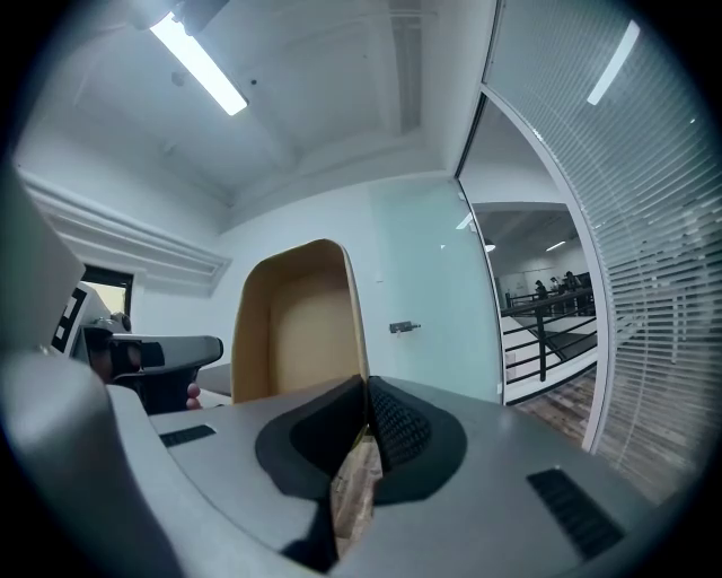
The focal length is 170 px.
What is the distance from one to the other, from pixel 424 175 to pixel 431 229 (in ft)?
2.386

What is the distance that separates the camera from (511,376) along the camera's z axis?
149.5cm

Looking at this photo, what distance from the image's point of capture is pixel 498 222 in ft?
7.316

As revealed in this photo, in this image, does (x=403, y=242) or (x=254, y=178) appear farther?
(x=254, y=178)

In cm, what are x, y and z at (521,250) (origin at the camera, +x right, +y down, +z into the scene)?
(254.2, -64.7, 214.0)

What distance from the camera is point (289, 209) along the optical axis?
1963 millimetres

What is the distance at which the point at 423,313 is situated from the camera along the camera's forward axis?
4.724ft

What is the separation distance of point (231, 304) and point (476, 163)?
12.384 feet

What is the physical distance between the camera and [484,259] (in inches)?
55.40

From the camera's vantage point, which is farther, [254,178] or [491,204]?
[254,178]

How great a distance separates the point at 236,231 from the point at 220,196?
0.951 meters

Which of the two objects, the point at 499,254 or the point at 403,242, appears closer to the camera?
the point at 403,242

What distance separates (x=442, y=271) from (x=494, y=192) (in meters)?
1.472

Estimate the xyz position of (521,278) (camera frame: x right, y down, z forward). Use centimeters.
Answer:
(243.1, -18.4, 208.1)

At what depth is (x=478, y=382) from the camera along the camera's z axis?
1252 millimetres

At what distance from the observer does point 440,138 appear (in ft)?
5.085

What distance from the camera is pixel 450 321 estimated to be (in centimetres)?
138.4

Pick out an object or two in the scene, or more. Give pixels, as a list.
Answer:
- container [299,327]
